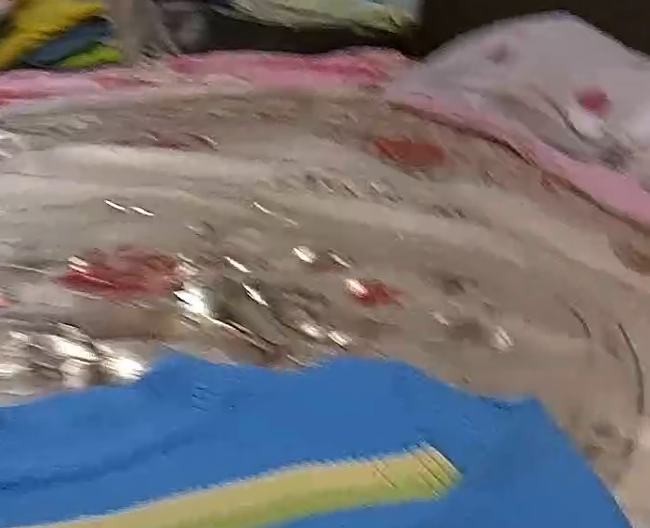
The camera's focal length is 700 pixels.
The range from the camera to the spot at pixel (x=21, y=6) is 158.7cm.
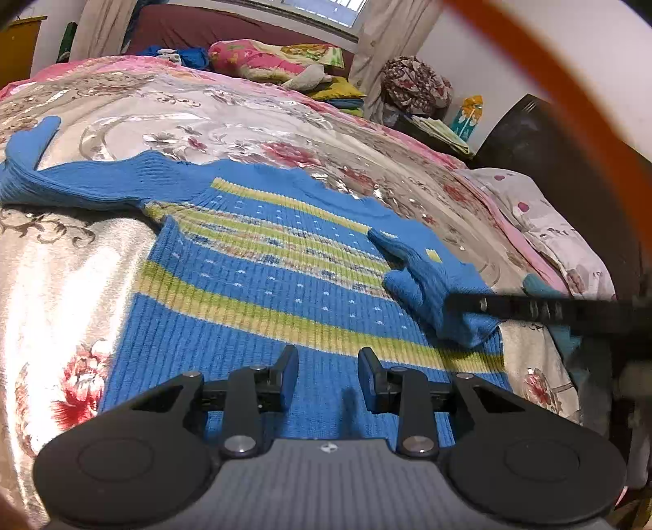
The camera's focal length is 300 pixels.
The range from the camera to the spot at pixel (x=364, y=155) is 62.6cm.
